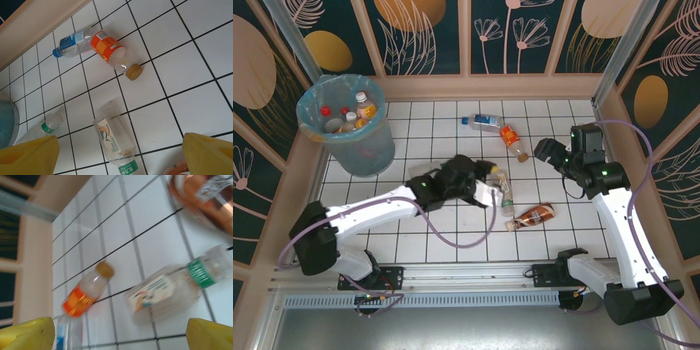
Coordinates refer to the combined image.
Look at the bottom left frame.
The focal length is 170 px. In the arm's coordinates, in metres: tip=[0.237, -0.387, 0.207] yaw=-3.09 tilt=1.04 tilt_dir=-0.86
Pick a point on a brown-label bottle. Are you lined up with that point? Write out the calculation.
Brown-label bottle: pixel (214, 198)
Spot straight below the gripper: (226, 319)
Gap right in the image ≈ 0.025 m, after correcting for the viewing angle (in raw pixels, the point is left of the landing spot)
Gap up in the image ≈ 0.143 m
Image right, in the arm's axes = (cos(yaw), sin(yaw)) = (cos(-3.09), sin(-3.09)) = (-0.999, -0.052)
Image up, in the arm's axes = (-sin(yaw), cos(yaw)) = (0.052, -0.999)
Move = gap right * image right + gap up * image up = 0.025 * (-0.999, -0.052) + 0.143 * (0.052, -0.999) = (-0.018, -0.144) m
New position = tip + move = (0.237, -0.387) + (-0.018, -0.144) = (0.219, -0.531) m
Length of the move = sqrt((-0.018)^2 + (-0.144)^2) = 0.145 m
Lined up (within 0.02 m)? 0.145 >= 0.02, so no
